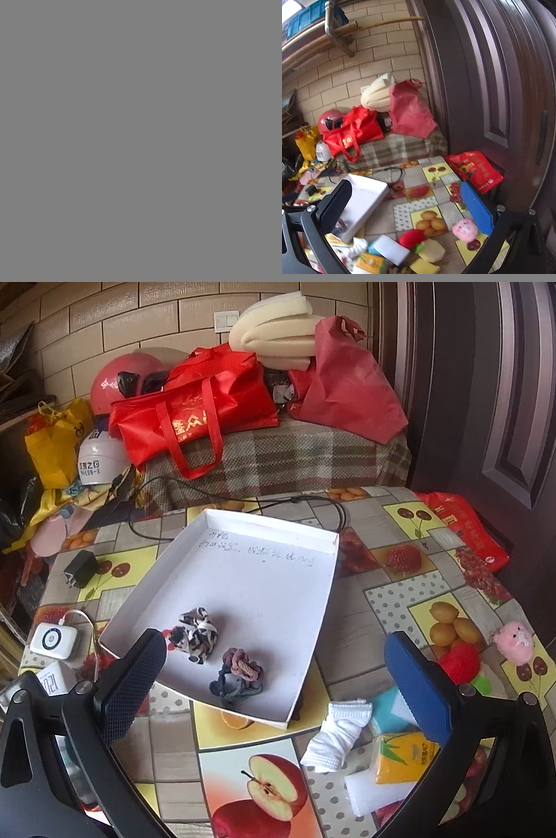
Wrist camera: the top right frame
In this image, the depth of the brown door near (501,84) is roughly 0.47 metres.
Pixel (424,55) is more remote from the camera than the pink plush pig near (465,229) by 0.55 metres.
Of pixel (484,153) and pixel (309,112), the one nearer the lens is pixel (484,153).
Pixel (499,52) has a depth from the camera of 0.41 metres.
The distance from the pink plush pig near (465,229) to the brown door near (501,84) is 0.59 metres.
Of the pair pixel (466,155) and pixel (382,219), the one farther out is pixel (466,155).
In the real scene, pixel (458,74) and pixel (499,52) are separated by 0.32 metres, point to point.
